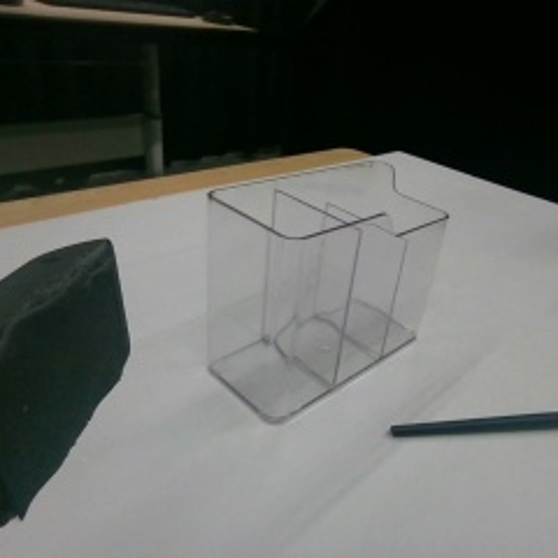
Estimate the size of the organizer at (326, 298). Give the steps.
Real size ≈ 12.5 cm
Edges: (327, 168), (327, 394)
Size in pixels = 394 − 168 = 226 px
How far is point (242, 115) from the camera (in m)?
2.82
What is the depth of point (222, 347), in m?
0.26
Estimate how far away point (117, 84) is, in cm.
200.9
